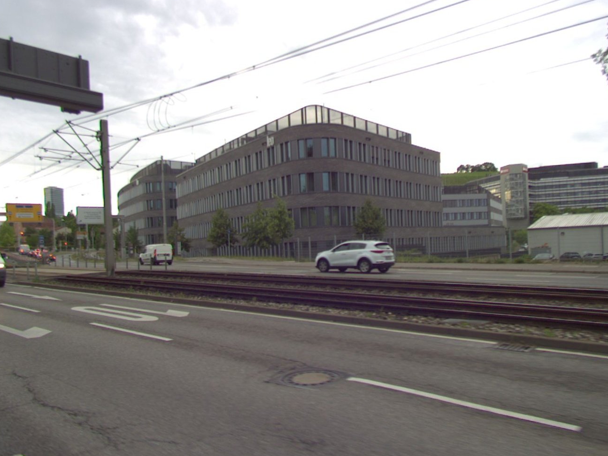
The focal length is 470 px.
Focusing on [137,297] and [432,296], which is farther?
[137,297]

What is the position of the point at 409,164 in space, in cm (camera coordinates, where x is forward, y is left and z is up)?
(6334, -1425, 837)

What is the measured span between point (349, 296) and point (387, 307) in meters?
2.25

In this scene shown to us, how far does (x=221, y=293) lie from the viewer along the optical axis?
14.0 meters

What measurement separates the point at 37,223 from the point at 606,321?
72.2m

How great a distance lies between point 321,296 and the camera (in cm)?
1273

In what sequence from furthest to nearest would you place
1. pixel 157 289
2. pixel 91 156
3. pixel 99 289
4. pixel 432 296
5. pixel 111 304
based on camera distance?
pixel 91 156
pixel 99 289
pixel 157 289
pixel 111 304
pixel 432 296

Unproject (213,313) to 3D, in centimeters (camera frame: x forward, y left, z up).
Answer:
(1093, 212, -194)

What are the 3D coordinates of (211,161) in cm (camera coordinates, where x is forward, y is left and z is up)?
(6793, 1341, 931)

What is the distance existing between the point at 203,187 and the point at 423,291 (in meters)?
60.6

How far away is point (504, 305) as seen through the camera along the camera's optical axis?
951 cm

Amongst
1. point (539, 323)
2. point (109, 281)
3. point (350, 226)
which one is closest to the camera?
point (539, 323)

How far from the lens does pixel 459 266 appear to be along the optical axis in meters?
25.9

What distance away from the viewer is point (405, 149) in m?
62.7

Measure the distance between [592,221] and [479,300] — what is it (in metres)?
73.9

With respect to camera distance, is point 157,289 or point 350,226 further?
point 350,226

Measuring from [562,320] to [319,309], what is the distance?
475 centimetres

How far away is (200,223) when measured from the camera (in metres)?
72.1

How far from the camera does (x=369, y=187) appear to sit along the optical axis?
5522 centimetres

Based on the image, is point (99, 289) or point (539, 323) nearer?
point (539, 323)

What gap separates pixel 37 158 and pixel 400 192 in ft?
152

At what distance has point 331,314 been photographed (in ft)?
31.0

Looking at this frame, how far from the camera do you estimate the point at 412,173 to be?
2513 inches
